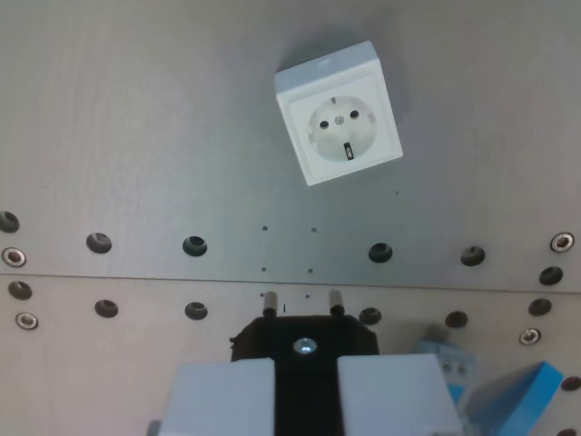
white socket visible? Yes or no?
Yes
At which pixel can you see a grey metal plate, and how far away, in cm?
(136, 136), 37.0 centimetres
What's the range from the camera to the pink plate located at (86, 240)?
Not visible
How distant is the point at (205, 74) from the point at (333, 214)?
13.3 centimetres
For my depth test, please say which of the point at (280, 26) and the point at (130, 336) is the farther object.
The point at (130, 336)
